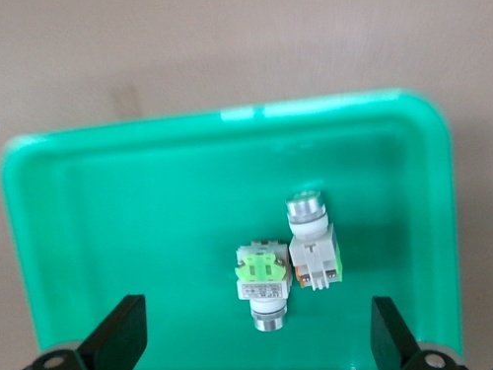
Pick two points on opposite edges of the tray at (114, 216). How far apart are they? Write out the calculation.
Physical size ~ 33.2 cm
Edges: (24, 283), (456, 231)
Apparent size = sqrt((456 - 24)**2 + (283 - 231)**2) = 435 px
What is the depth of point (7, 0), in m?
0.305
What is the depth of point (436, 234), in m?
0.265
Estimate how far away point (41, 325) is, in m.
0.308
